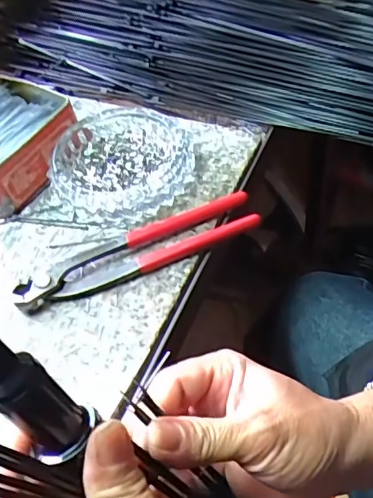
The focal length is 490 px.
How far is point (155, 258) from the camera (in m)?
0.377
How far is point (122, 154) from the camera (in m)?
0.421
